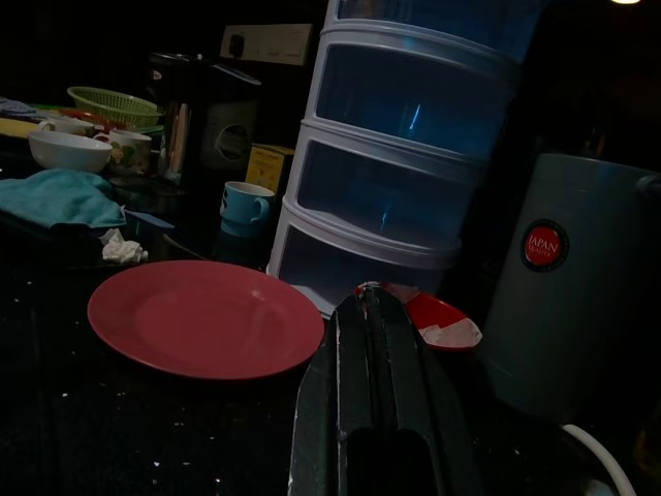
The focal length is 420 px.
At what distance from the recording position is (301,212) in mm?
490

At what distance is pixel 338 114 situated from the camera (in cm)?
49.4

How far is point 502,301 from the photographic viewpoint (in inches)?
16.46

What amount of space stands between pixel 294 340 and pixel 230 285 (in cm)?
11.9

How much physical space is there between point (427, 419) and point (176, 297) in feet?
1.334

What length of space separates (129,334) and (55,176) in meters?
0.371

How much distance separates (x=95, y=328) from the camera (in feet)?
1.056

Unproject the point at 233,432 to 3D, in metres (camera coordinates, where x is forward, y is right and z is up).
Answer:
(0.289, -0.070, -0.137)

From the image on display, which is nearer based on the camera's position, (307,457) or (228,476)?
(307,457)

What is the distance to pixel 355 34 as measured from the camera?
1.416ft

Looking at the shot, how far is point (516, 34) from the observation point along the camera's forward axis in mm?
471

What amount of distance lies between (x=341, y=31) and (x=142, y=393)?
39.1cm

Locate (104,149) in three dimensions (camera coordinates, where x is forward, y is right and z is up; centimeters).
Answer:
(69.9, -38.4, 14.5)

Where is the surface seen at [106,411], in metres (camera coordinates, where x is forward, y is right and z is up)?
(0.276, -0.152, -0.117)

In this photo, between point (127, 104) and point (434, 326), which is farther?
point (127, 104)

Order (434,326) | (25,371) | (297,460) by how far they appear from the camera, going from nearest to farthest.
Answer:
(297,460) → (25,371) → (434,326)

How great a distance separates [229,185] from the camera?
711 mm

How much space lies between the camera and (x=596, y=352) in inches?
14.77

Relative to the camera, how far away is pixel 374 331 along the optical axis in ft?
0.281

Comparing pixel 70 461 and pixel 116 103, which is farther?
pixel 116 103

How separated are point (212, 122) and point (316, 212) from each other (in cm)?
35.3

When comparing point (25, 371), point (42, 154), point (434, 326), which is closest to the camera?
point (25, 371)

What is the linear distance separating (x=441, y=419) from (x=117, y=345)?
1.009ft
